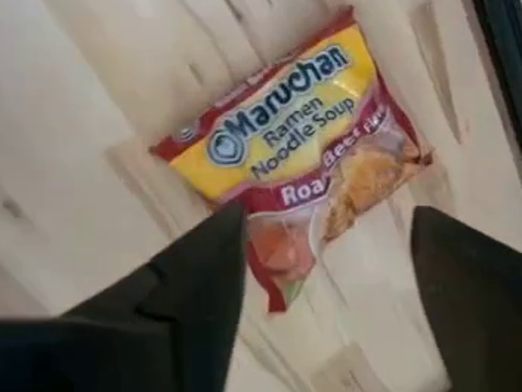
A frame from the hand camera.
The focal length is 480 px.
- Taking x as the pixel column, increasing rightward, which object would argmax over x return: the Maruchan ramen packet at x=295, y=156 or the black frame rail at x=509, y=67?
- the black frame rail
- Suppose I mirror this picture across its horizontal axis. Would the black frame rail at x=509, y=67 then appear on the right or left?
- right
